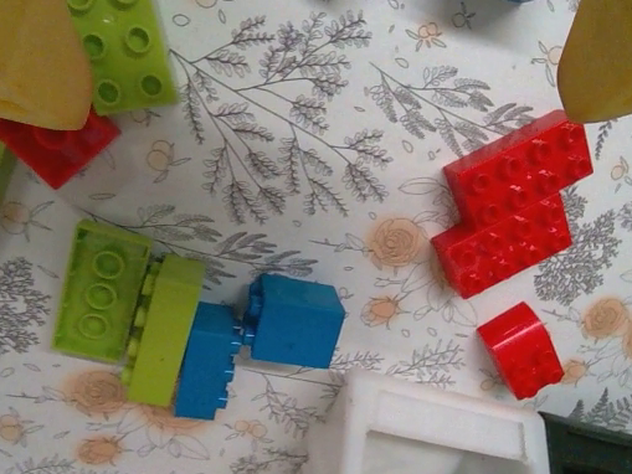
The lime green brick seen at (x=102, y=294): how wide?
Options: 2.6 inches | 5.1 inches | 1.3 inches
1.3 inches
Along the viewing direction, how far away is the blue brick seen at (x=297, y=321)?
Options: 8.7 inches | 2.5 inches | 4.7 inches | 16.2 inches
8.7 inches
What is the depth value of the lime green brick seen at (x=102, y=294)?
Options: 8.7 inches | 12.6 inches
8.7 inches
